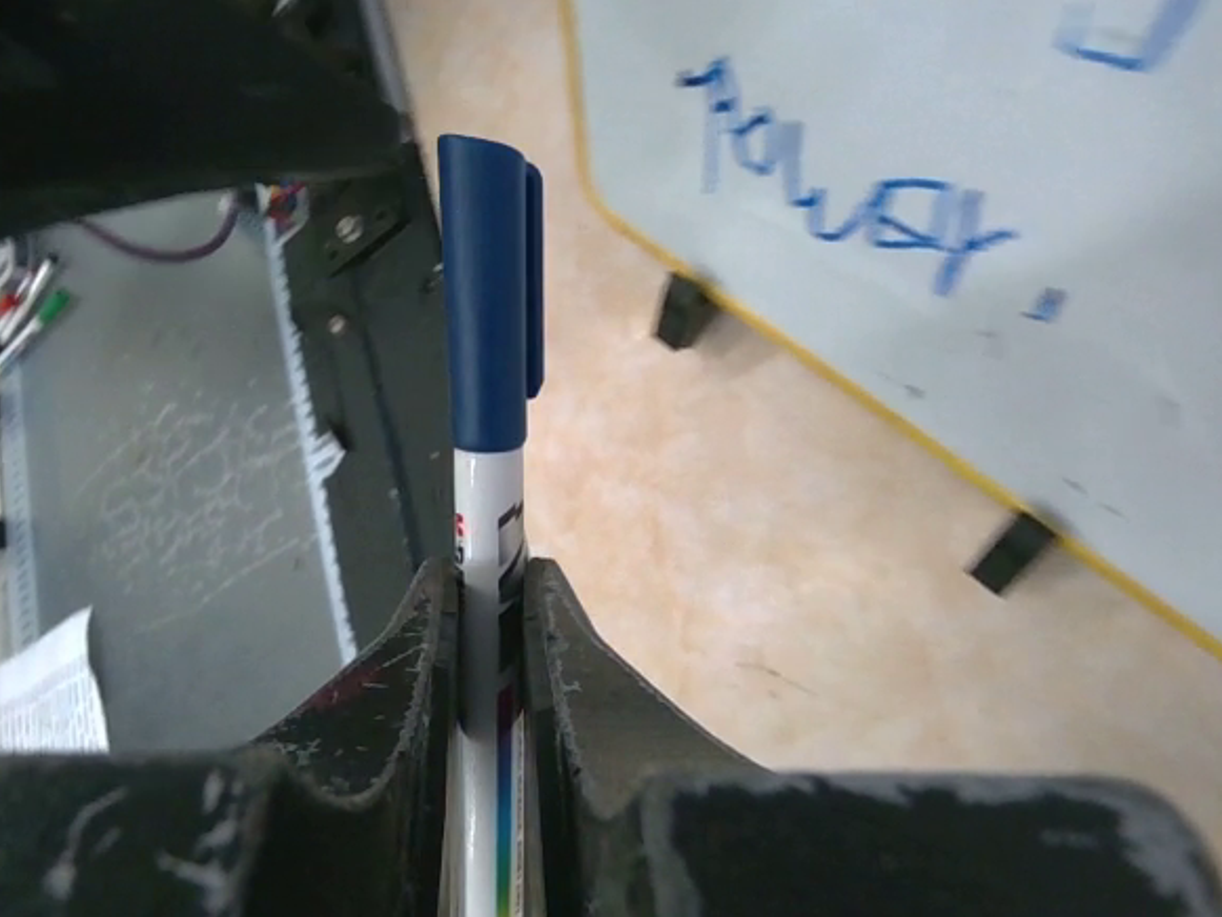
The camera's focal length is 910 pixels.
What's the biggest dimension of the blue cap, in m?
Roughly 0.041 meters

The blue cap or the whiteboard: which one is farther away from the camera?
The whiteboard

